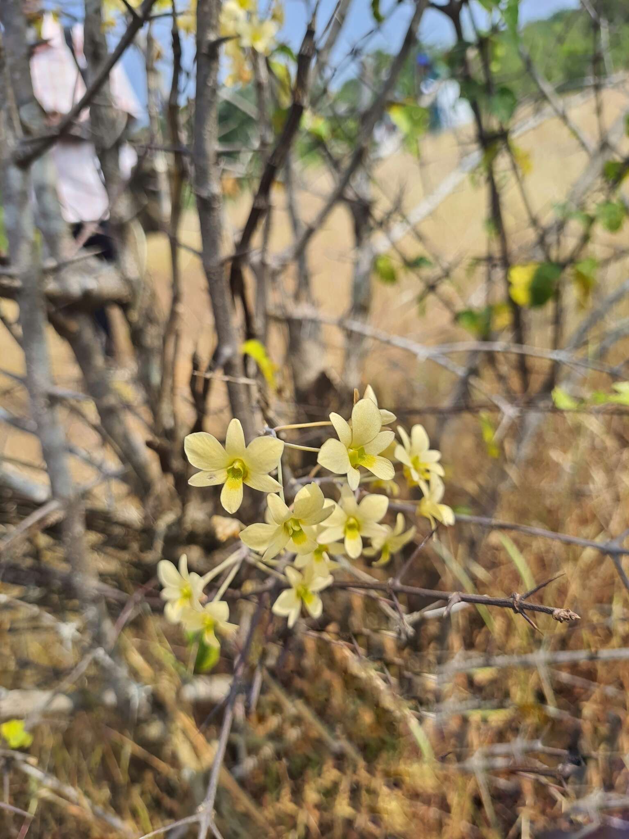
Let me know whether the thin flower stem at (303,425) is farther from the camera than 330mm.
no
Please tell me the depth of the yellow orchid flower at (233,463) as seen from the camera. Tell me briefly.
251mm.
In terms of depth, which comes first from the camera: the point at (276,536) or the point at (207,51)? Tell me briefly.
Closer: the point at (276,536)
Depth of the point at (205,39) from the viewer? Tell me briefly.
It's about 296mm away.
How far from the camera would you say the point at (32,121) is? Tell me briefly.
I'd say 363mm.
